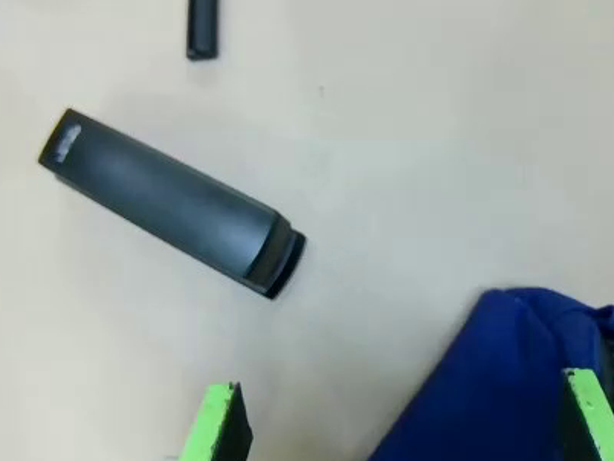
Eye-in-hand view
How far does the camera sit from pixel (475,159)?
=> 25.5cm
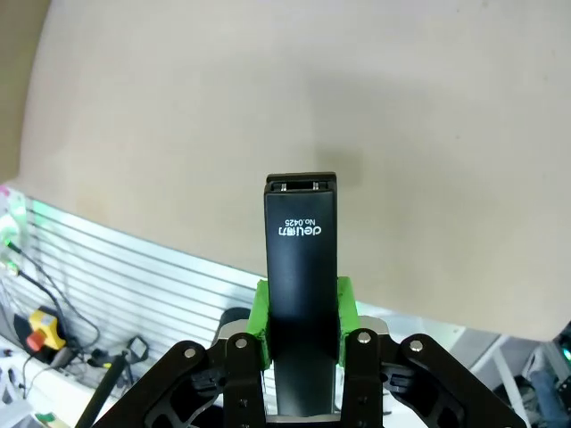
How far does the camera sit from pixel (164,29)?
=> 21.8cm
